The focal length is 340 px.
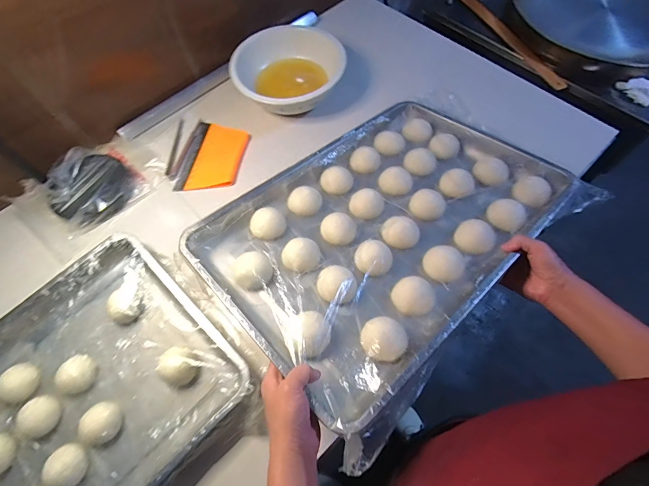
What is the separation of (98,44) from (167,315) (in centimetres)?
56.0

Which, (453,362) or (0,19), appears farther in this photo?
(453,362)

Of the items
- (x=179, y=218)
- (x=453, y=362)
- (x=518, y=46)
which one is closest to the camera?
(x=179, y=218)

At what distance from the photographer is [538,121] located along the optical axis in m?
0.911

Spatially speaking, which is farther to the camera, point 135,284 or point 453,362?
point 453,362

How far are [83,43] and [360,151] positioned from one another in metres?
0.579

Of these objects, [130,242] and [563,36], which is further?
[563,36]

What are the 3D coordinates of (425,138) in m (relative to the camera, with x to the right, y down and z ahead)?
(0.219, -0.228, 0.751)

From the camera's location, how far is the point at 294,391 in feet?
1.286

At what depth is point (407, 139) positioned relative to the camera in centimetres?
74.9

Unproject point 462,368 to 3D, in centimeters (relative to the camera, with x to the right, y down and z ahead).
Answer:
(55.7, 50.5, 138.7)

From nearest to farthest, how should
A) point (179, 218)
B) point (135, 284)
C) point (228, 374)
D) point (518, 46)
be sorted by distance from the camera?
1. point (228, 374)
2. point (135, 284)
3. point (179, 218)
4. point (518, 46)

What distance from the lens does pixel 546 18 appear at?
100.7 centimetres

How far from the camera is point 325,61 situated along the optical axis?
2.757 feet

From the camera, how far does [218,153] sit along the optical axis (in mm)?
771

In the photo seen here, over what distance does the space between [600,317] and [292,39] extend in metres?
0.820

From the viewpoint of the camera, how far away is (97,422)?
526mm

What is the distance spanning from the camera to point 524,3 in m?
1.004

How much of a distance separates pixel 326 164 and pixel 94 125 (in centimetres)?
54.2

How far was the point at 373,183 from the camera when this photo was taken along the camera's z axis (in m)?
0.666

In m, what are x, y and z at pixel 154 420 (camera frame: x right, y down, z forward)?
(-0.277, 0.289, 0.562)

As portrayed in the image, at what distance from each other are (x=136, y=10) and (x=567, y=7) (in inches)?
45.13

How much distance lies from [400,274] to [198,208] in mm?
439
